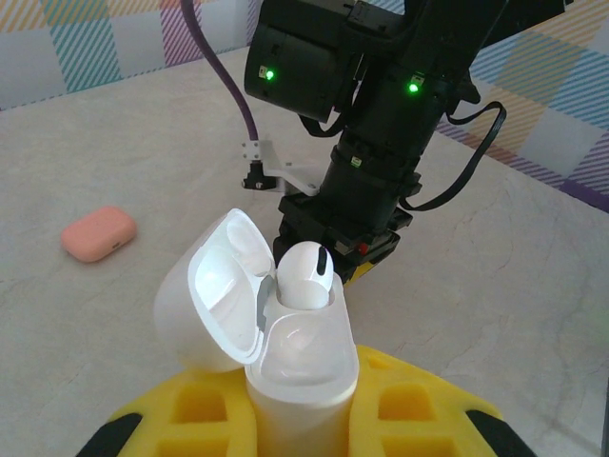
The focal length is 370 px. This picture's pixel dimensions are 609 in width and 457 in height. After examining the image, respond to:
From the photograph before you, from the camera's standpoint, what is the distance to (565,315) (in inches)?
14.83

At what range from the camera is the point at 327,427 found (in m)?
0.063

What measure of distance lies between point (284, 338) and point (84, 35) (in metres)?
0.612

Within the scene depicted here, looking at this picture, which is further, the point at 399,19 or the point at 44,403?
the point at 44,403

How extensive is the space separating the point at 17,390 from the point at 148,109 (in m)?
0.394

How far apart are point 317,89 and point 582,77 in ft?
1.732

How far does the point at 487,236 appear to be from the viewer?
44.6cm

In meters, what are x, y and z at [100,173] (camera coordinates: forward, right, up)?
(0.414, -0.222, 0.063)

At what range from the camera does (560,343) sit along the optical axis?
351mm

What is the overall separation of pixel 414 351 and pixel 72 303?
0.286 m

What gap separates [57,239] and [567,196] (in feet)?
2.137

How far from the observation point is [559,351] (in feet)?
1.126

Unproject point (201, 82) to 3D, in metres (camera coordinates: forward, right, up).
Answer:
(0.611, -0.161, 0.242)

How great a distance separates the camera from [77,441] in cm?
23.4

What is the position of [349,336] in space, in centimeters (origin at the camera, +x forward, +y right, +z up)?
(7.7, 1.0, -2.2)

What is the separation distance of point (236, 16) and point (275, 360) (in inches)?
31.77

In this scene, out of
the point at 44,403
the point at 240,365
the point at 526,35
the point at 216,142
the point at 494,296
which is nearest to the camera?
the point at 240,365

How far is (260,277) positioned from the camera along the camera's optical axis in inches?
3.53

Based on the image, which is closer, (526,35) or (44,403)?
(44,403)

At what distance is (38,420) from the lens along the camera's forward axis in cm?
23.8

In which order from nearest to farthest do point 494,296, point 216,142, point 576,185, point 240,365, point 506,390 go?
point 240,365
point 506,390
point 494,296
point 216,142
point 576,185

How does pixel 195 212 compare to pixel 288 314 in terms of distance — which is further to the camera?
pixel 195 212

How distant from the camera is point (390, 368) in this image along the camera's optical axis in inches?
2.87
